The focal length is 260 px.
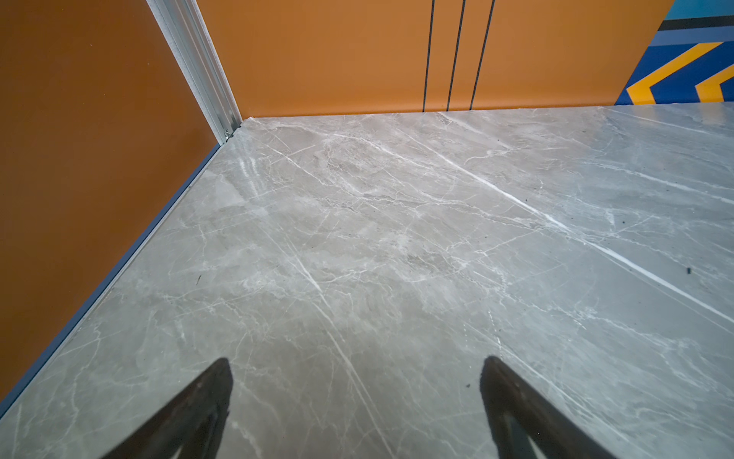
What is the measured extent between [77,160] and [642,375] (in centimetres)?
48.1

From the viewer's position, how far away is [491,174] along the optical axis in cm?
28.6

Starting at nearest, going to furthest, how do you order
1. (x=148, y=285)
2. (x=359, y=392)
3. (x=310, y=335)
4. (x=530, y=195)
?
(x=359, y=392) < (x=310, y=335) < (x=148, y=285) < (x=530, y=195)

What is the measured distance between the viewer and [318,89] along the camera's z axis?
1.393ft

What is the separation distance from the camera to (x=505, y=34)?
1.132ft

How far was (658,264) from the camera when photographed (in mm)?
197

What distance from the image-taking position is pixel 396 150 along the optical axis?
1.103 feet

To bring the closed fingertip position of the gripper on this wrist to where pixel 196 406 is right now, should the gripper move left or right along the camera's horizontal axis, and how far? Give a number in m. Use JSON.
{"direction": "left", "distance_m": 0.046}

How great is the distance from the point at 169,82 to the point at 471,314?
0.461m

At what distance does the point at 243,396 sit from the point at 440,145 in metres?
0.320

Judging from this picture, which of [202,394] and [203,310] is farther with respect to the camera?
[203,310]

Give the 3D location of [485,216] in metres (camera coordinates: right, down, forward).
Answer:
(0.119, -0.008, 0.247)

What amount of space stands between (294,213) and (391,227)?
4.09 inches

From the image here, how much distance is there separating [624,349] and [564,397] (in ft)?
0.179

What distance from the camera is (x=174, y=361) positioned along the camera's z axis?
182mm

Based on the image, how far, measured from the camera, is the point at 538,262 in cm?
20.8

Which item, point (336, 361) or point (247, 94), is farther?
point (247, 94)

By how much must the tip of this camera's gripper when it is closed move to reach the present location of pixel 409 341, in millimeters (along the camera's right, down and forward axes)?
(33, 24, 82)

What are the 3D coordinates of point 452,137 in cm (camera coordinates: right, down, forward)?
(12.3, -11.1, 34.5)

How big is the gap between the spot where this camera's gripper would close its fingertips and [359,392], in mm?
80

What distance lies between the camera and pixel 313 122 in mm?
413

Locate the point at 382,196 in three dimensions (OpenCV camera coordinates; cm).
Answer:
(2.2, -3.0, 27.9)

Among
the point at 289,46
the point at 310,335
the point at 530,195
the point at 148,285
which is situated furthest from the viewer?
the point at 289,46

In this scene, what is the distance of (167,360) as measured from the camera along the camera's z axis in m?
0.183

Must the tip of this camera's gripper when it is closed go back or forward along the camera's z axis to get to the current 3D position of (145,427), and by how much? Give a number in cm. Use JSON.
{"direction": "back", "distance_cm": 3.2}

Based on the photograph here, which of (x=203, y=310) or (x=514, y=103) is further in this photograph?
(x=514, y=103)

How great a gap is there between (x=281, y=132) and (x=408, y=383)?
0.367 m
